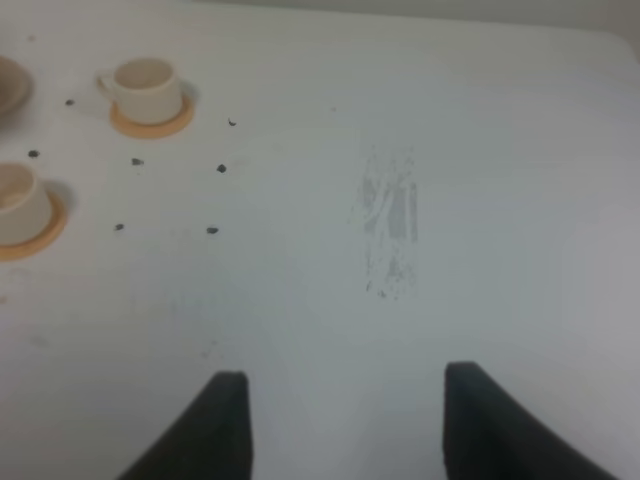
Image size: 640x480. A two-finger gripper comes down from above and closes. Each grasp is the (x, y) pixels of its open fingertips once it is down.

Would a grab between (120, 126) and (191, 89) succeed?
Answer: Yes

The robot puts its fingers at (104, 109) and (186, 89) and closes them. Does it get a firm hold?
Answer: Yes

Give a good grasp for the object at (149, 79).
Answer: [[97, 110], [194, 94]]

